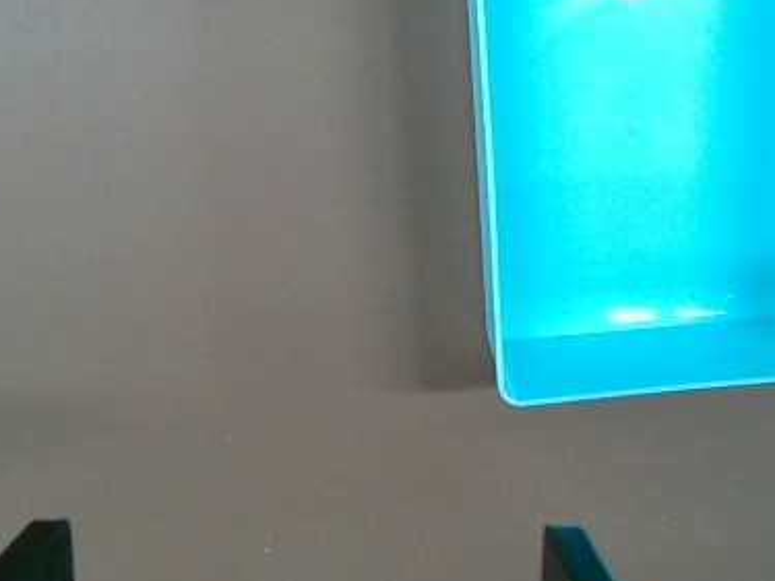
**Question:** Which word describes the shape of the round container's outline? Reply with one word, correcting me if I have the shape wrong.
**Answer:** Rectangular

**Question:** if the hand moves 6in straight ahead, does it still fall short of the bin near x=674, y=362
**Answer:** yes

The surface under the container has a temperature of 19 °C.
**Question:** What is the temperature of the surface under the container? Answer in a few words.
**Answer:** 19 °C

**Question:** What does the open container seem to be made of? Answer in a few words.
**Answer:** Smooth, shiny plastic

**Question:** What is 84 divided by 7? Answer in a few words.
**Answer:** It is 12

**Question:** I need to center on the bin near x=674, y=362. Shift left or right?
**Answer:** To line up with the bin near x=674, y=362, the gripper must shift right.

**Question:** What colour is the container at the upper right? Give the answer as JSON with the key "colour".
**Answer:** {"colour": "blue"}

